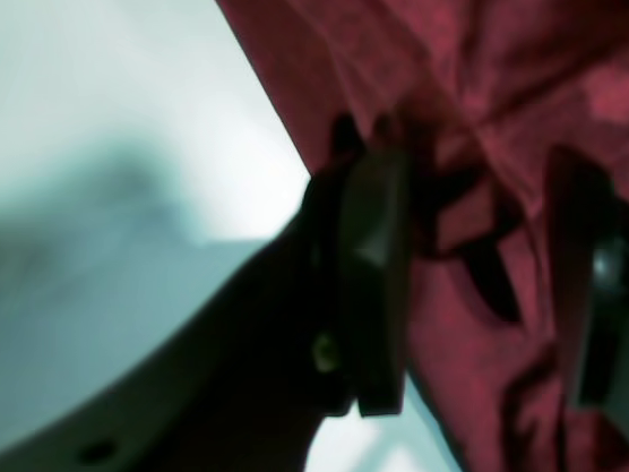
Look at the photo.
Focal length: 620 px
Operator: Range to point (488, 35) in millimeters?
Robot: Roughly 130 millimetres.
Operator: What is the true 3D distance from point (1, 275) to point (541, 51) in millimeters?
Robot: It's about 139 millimetres.
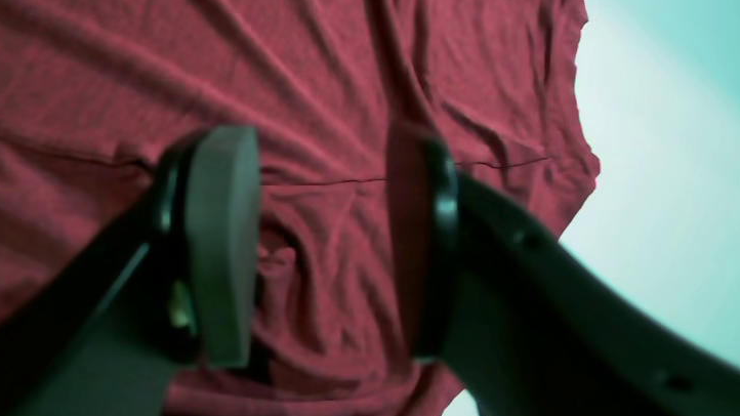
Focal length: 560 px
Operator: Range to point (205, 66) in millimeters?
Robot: Roughly 256 millimetres.
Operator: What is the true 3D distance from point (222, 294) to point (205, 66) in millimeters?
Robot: It's about 195 millimetres.
